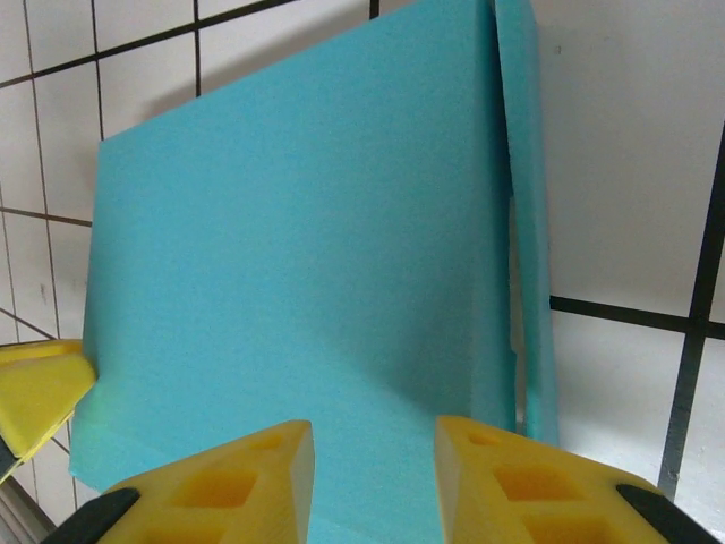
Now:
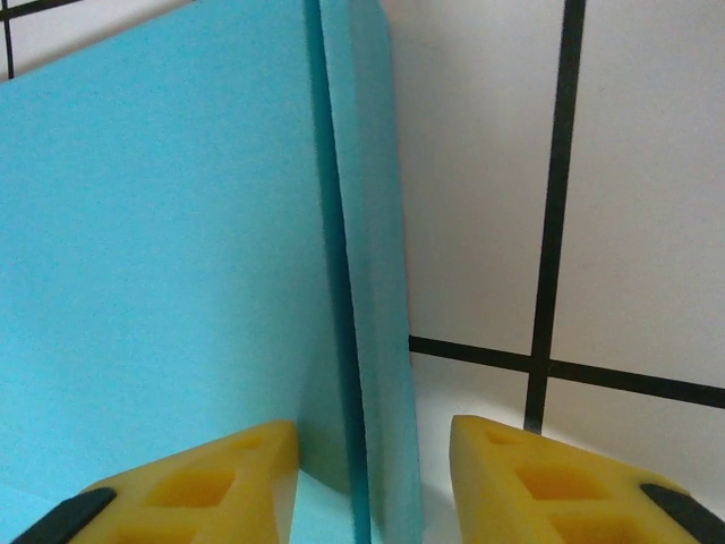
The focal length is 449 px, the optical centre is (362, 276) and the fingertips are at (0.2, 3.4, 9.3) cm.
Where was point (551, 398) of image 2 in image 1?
[706, 357]
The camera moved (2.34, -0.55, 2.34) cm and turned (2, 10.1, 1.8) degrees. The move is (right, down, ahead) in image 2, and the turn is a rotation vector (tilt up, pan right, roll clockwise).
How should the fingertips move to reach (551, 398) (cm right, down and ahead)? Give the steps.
Same point in image 1: (706, 357)
Lens distortion: small
Corrected for the turn = (706, 357) rotated by (-2, -10.1, -1.8) degrees = (598, 355)
Disparity in x = 598 − 551 = 47 px
Pixels from centre = 598 − 362 = 236 px
Depth = (focal length × move right − pixels from centre × move ahead) / disparity = (449 × 2.34 − 236 × 2.34) / 47 = (1050.66 − 552.24) / 47 = 498.42 / 47 = 10.6 cm
Right of the camera = (x − centre x) × depth / focal length = (551 − 362) × 10.6 / 449 = 4.5 cm
Down from the camera = (y − centre y) × depth / focal length = (398 − 276) × 10.6 / 449 = 2.9 cm
From the fingertips = (right, down, depth) − fingertips = (4.5, 2.9, 10.6) − (0.2, 3.4, 9.3) = (4.3, -0.5, 1.3) cm
Would the fingertips close on that exact spot? maybe
